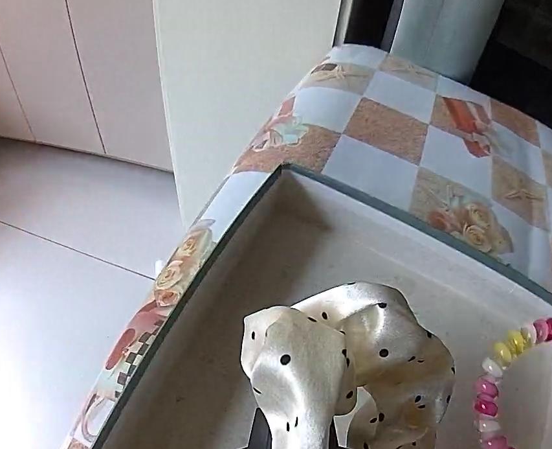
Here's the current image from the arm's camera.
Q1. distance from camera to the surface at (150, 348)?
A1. 152 mm.

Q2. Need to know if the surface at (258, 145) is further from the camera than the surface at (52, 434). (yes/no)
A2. No.

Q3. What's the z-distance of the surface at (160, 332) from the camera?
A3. 156 mm.

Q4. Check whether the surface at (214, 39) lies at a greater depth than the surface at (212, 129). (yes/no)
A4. No.

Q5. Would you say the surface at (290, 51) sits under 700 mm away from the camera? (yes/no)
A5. Yes.

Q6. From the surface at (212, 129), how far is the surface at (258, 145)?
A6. 361 mm.

